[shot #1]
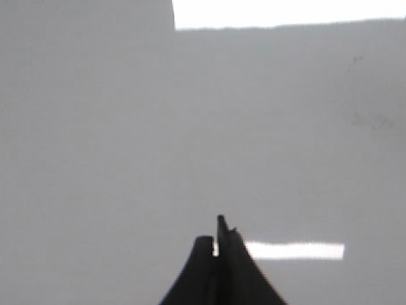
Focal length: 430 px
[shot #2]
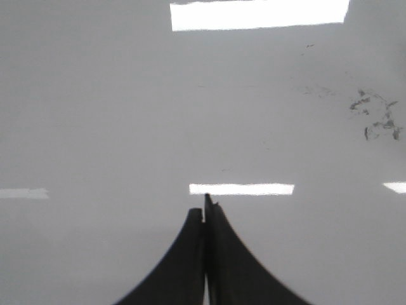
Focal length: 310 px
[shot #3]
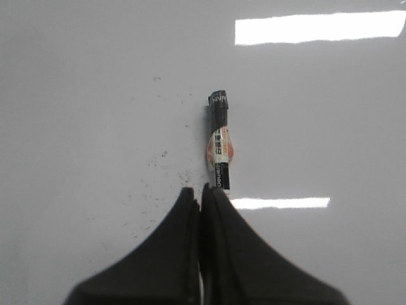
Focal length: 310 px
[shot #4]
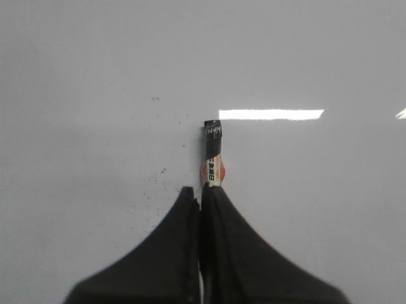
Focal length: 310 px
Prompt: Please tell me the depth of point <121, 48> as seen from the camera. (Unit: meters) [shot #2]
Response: 0.377

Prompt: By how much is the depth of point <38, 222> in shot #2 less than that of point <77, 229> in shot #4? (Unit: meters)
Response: 0.054

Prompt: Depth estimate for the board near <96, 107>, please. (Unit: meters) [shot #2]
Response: 0.366

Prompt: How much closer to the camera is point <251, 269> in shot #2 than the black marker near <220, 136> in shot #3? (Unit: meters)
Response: 0.259

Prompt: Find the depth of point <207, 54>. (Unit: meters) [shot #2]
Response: 0.370

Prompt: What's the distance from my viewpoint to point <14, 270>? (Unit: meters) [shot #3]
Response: 0.321

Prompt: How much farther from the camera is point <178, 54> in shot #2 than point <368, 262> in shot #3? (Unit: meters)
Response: 0.050

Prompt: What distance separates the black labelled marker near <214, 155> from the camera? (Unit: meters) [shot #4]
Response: 0.362

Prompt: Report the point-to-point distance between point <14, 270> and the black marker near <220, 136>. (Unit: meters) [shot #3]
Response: 0.253

